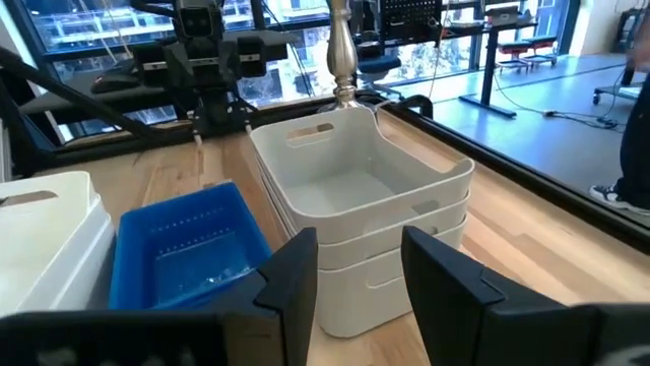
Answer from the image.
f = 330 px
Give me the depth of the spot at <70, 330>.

0.035 metres

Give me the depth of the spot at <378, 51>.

2.540 metres

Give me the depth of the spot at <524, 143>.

2.789 metres

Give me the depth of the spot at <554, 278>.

0.297 metres

